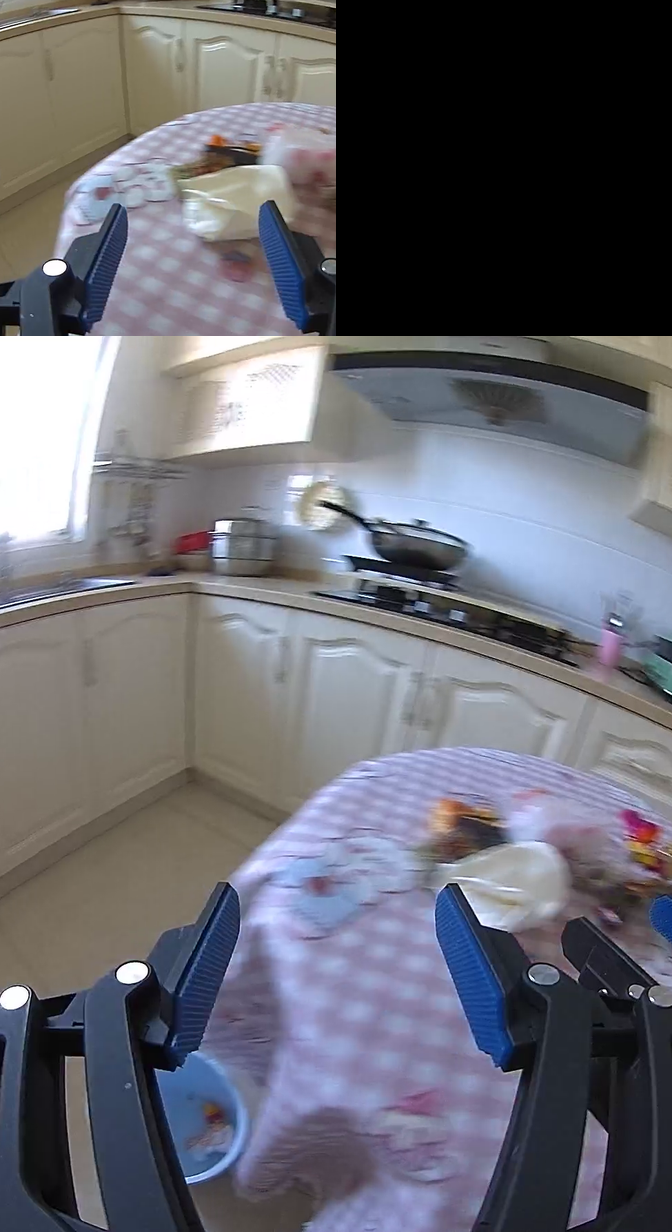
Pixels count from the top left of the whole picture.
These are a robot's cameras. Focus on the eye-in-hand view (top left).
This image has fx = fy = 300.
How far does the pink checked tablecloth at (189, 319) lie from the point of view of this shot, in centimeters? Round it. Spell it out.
Nineteen centimetres.

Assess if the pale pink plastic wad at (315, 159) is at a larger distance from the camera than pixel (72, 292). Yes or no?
Yes.

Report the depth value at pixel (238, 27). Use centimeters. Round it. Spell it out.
Ninety-five centimetres.

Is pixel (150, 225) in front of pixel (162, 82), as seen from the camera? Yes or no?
Yes.

